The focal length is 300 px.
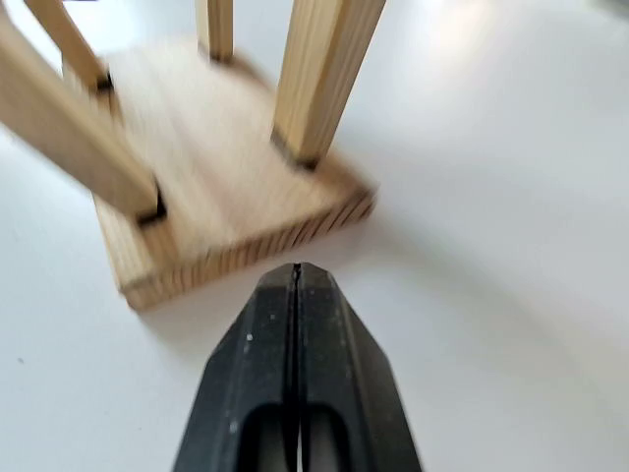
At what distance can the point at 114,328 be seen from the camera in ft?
0.43

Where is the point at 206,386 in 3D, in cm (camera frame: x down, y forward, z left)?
(2.7, 6.1, 2.0)

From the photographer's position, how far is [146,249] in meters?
0.13

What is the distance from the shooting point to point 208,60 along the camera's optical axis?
0.23 m

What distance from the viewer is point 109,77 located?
0.681 ft

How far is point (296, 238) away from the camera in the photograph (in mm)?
155

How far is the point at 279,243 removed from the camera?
15.1cm

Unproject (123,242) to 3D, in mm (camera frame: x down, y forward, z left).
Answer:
(-5, 133, 81)

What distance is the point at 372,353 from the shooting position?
63 millimetres

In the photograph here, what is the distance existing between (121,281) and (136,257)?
0.01 metres

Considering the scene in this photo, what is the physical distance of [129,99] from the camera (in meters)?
0.20

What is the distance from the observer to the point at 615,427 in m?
0.12

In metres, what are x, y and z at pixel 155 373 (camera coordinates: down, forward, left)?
(0.048, 0.119, 0.060)
